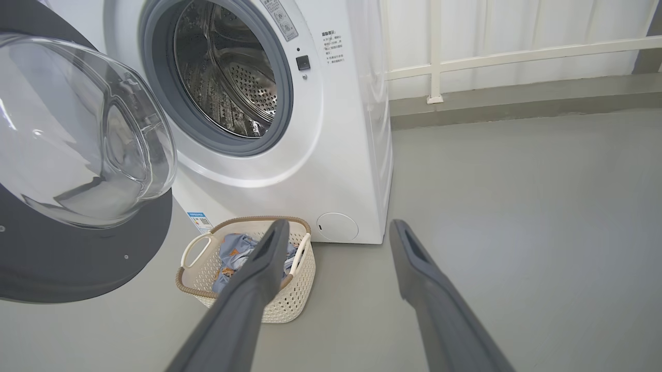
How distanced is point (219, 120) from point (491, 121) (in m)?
1.091

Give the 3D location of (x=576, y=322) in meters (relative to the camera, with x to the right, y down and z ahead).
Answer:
(0.427, 0.240, 0.415)

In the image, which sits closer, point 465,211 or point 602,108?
point 465,211

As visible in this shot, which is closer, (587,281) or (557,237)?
(587,281)

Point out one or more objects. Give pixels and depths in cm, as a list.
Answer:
- white railing [434,52]: 109.8 cm
- basket [290,305]: 50.8 cm

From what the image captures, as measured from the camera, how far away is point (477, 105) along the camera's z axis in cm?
111.6

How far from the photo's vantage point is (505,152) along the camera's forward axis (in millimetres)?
885

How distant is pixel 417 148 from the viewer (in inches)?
41.28

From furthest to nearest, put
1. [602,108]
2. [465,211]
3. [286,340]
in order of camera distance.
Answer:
[602,108], [465,211], [286,340]

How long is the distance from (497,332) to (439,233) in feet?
0.841

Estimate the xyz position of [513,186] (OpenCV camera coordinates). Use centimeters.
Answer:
(53.6, 0.7, 73.3)

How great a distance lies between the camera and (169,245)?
873mm

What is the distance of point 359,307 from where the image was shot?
53.5 centimetres

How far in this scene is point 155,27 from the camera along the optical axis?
1.557 feet

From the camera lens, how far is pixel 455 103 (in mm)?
1177

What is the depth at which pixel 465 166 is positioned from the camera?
2.847 feet

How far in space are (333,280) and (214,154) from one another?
0.418m

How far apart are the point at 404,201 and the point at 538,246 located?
1.125 ft
